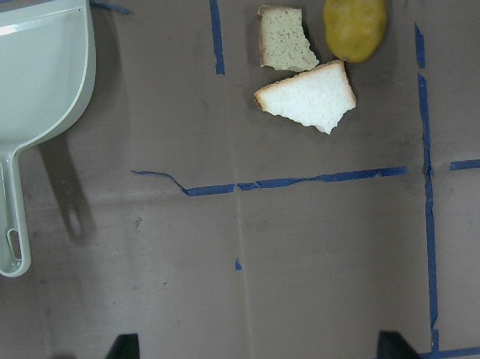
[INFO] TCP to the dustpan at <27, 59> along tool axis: 314 mm
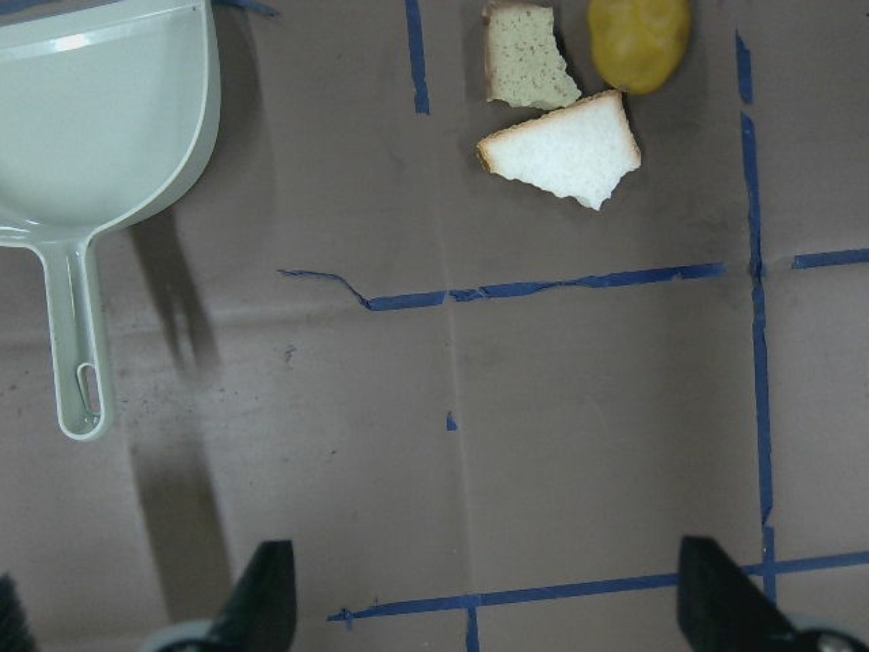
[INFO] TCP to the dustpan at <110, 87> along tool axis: 313 mm
